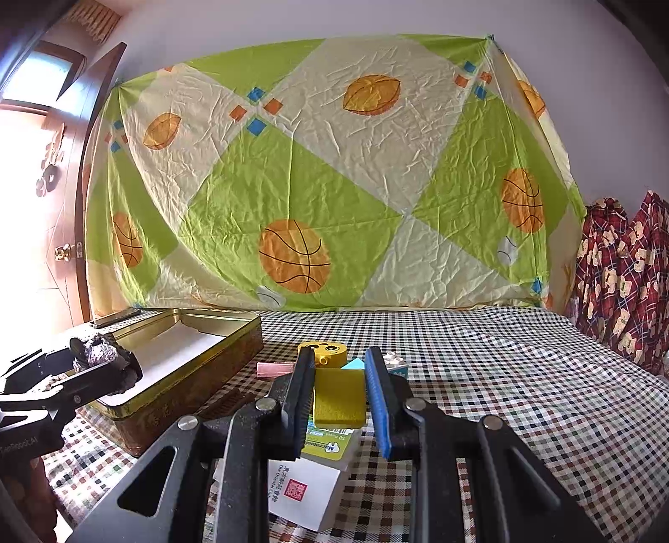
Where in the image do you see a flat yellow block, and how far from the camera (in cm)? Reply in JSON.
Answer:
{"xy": [338, 398], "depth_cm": 11.0}

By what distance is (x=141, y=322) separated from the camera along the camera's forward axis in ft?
1.115

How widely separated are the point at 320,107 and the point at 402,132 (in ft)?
0.629

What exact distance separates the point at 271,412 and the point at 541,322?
54.7cm

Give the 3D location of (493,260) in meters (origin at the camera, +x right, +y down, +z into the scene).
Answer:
(0.359, -0.030, 0.508)

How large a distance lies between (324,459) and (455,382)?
7.61 inches

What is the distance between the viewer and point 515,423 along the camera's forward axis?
0.164 metres

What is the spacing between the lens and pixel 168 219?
1.855 feet

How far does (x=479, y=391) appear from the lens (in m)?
0.230

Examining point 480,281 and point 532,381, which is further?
point 480,281

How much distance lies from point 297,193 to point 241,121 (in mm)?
243

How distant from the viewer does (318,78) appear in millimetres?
498

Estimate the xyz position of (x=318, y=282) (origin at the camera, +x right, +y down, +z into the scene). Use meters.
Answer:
(-0.033, 0.024, 0.547)

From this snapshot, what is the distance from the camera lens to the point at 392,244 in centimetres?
52.7

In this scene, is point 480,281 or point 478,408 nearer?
point 478,408

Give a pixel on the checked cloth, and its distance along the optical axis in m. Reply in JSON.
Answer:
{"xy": [503, 398], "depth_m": 0.206}

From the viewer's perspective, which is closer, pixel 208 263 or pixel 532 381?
pixel 532 381

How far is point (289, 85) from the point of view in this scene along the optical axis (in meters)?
0.503

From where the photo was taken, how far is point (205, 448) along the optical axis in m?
0.059
